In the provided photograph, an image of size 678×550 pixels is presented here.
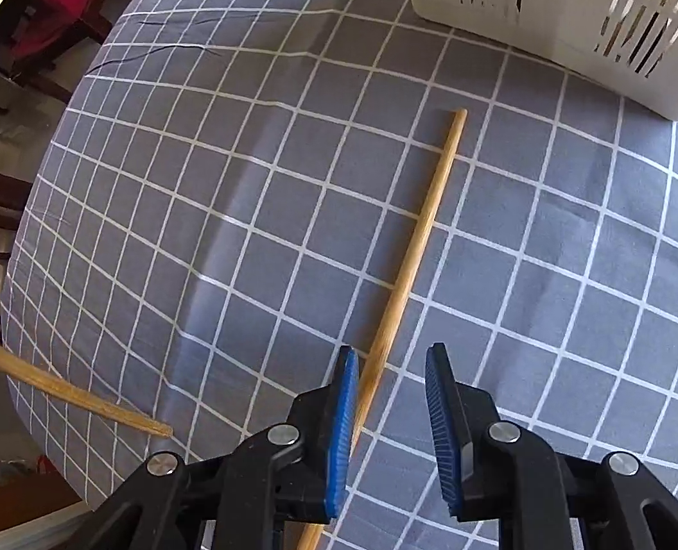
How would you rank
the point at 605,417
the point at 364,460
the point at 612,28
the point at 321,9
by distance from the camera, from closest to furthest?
the point at 612,28 → the point at 605,417 → the point at 364,460 → the point at 321,9

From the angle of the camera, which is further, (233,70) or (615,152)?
(233,70)

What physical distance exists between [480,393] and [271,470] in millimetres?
56

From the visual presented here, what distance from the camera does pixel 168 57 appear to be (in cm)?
19.5

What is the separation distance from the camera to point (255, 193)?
165mm

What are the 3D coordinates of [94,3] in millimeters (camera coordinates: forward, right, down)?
(802, -767, -790)

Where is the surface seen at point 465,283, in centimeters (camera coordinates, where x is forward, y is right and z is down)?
(13.6, 4.5, 0.3)

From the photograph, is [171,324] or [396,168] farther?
[171,324]

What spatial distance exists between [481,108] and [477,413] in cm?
11.4

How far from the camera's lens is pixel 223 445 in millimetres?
162

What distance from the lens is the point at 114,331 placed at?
0.188m

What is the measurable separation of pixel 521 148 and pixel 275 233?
0.338ft

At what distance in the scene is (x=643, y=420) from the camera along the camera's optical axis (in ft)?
0.358

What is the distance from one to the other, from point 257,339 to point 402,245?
0.070 meters

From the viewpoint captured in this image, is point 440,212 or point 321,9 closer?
point 440,212

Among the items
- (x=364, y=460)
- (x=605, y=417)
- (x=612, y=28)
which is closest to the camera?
(x=612, y=28)

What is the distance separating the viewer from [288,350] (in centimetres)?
15.5

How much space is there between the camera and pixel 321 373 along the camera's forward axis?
150mm

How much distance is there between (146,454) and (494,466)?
18.0 centimetres

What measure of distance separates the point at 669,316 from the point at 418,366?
0.100 metres

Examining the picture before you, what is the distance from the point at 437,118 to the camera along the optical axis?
0.143 metres

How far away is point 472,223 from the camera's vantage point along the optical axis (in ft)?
0.446

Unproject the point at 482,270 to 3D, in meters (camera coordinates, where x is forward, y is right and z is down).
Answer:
(0.134, 0.051, -0.002)
